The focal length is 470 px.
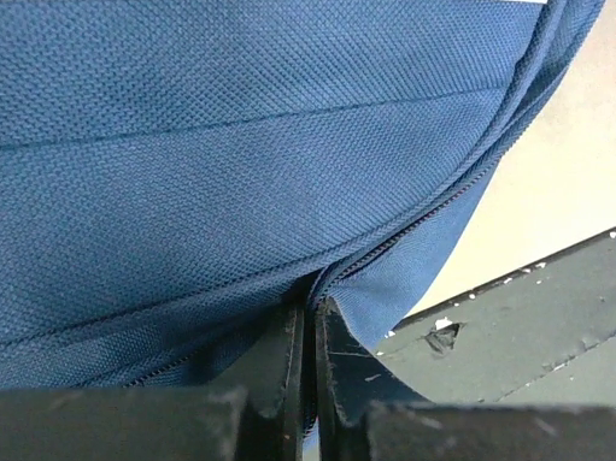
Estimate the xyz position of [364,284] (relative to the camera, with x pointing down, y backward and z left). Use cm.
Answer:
(1.9, -16.6, -2.0)

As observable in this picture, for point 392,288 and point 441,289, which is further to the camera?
point 441,289

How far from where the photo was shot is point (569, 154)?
0.776 feet

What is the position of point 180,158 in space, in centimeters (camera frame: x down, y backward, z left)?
(-1.8, -11.9, 3.2)

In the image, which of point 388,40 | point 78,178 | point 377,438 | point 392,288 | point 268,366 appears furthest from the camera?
point 392,288

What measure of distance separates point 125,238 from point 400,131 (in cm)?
8.5

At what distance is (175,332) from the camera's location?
0.13 metres

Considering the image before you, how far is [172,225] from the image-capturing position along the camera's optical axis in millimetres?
121

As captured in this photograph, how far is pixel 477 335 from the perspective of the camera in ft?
0.76

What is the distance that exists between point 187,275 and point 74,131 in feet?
0.14

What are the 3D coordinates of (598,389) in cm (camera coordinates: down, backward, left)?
(9.5, -27.5, -17.4)

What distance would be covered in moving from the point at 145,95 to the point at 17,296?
2.20 inches

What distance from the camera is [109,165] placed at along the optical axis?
0.11 meters

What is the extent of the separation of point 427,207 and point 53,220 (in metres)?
0.12

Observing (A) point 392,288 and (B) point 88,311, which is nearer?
(B) point 88,311

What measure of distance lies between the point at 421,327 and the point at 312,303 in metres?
0.10

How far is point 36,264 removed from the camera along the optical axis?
4.30 inches

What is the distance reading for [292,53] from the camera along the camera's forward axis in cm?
12.1

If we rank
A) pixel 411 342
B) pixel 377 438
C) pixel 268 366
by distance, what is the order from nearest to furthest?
pixel 377 438, pixel 268 366, pixel 411 342

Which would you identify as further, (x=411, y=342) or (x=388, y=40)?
(x=411, y=342)

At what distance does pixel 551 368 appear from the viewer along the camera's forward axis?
0.26m

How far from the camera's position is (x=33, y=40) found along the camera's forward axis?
0.10m

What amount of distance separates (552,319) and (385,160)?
0.17m
